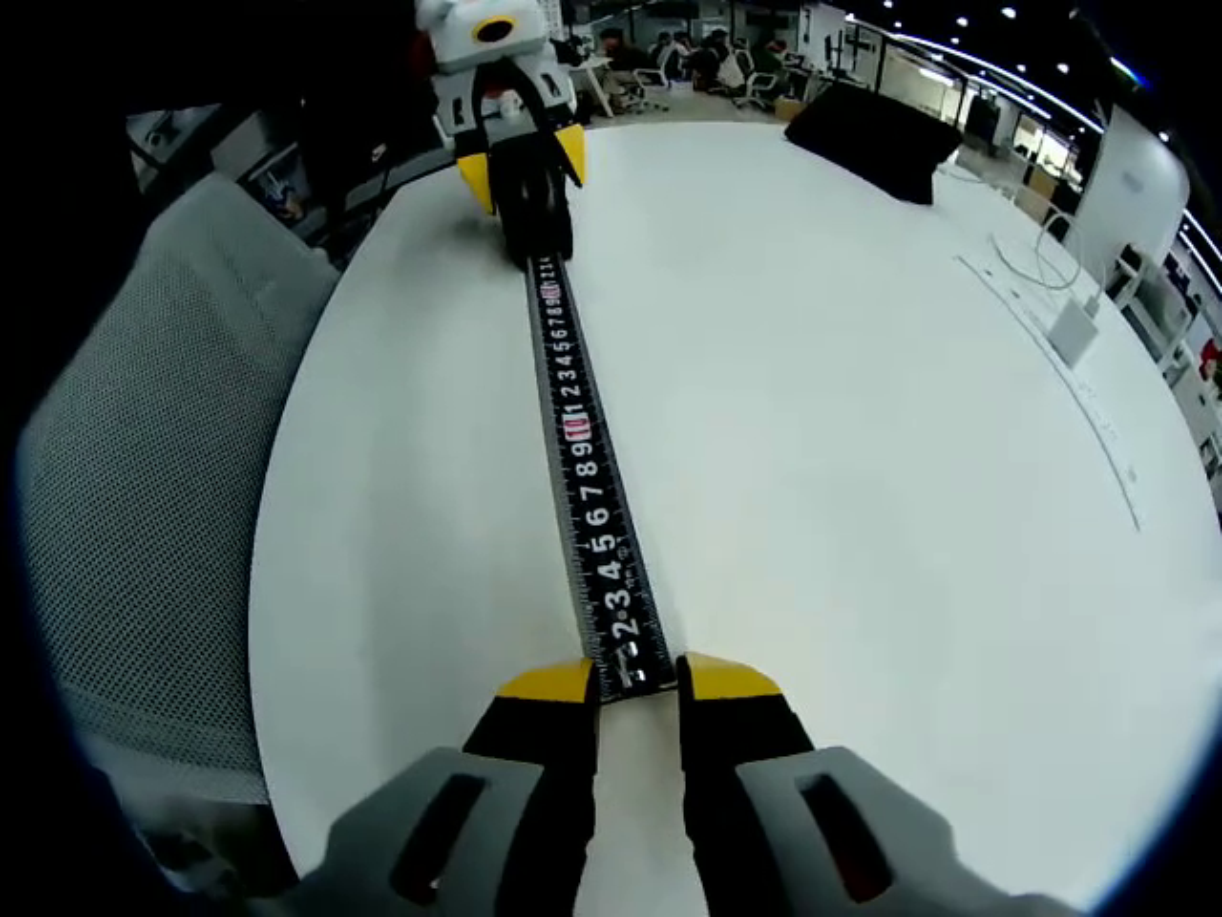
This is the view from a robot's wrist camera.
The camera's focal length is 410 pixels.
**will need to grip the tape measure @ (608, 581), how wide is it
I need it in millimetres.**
Looks like 24 mm.

